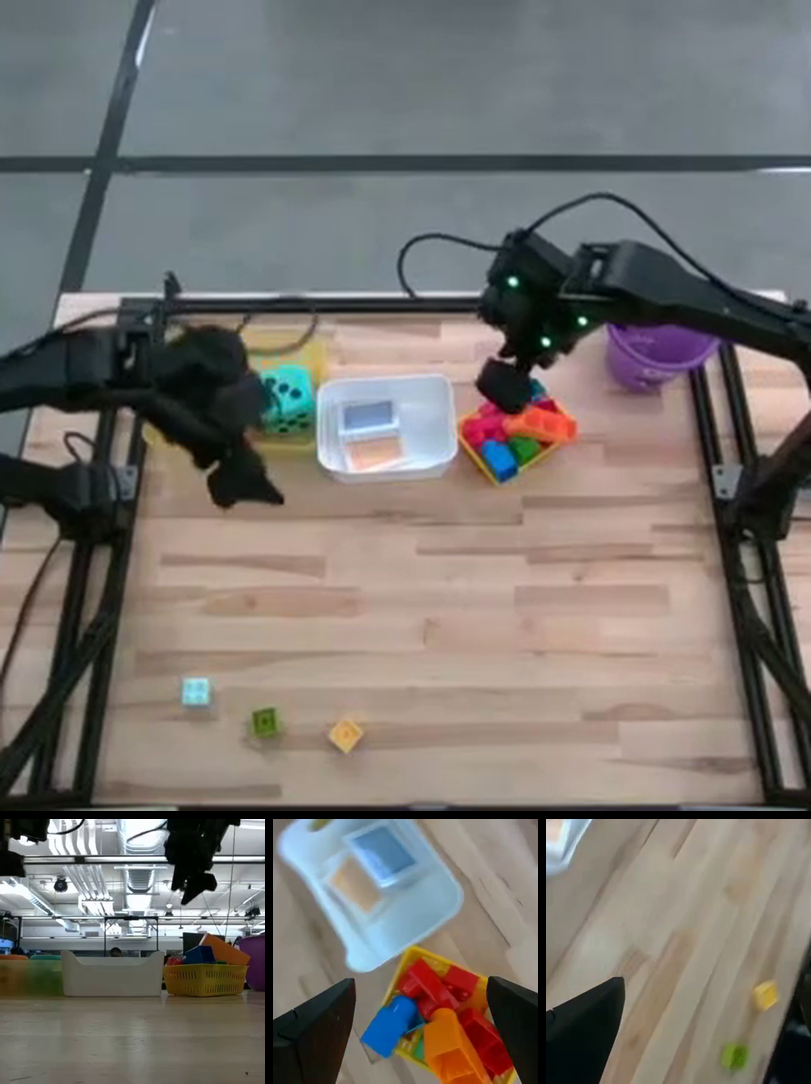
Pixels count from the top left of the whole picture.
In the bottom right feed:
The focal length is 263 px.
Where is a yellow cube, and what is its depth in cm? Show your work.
Location: (765, 995)
Opposite edges: (765, 982), (765, 1010)
Span in pixels = 1010 - 982 = 28 px
Physical span ≈ 4.4 cm
Distance = focal length × physical span / span in pixels = 263 × 4.4 / 28 = 41.3 cm
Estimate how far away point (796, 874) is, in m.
0.495
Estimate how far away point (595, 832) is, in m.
0.295
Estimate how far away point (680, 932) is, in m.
0.355
